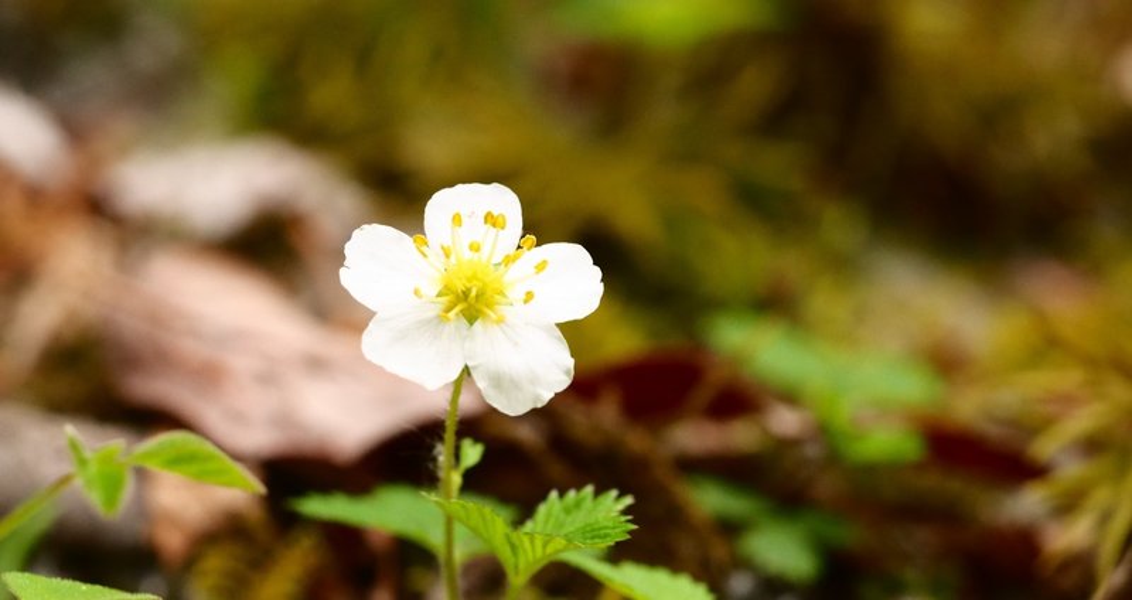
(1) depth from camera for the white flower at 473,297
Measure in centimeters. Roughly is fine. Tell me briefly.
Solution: 11 centimetres or so.
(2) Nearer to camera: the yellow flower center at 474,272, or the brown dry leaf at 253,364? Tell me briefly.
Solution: The yellow flower center is closer to the camera.
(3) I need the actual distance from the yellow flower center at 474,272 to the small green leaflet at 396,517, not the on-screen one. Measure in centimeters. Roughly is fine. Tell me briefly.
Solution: roughly 2 centimetres
